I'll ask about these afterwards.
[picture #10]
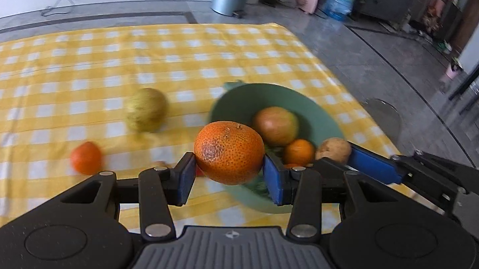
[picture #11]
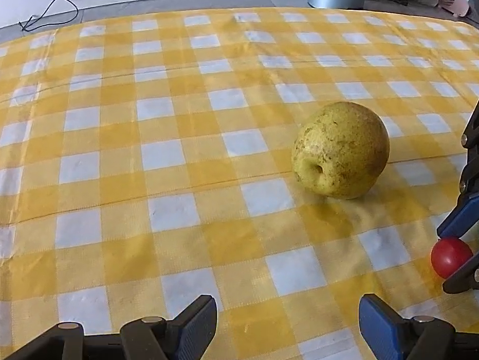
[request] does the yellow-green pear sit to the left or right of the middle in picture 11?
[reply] right
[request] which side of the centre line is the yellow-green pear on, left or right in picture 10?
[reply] left
